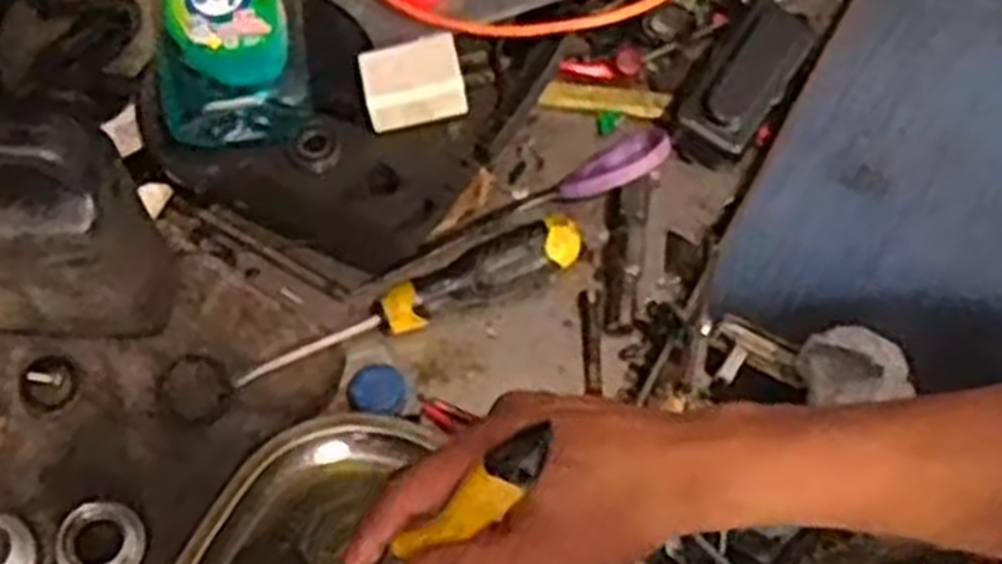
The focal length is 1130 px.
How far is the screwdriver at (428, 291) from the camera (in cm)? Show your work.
Edge pixels: (232, 380), (581, 232)
Real size across the line of sight: about 20.3 cm
Apparent size = sqrt((581 - 232)^2 + (380 - 232)^2) = 379 px
Distance = focal length * real size / apparent size = 1130 * 20.3 / 379 = 60.5 cm
